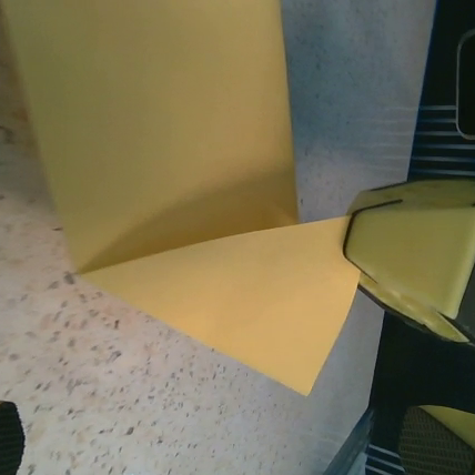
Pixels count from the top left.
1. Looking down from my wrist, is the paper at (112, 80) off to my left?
Yes
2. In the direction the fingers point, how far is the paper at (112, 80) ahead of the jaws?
About 46 millimeters
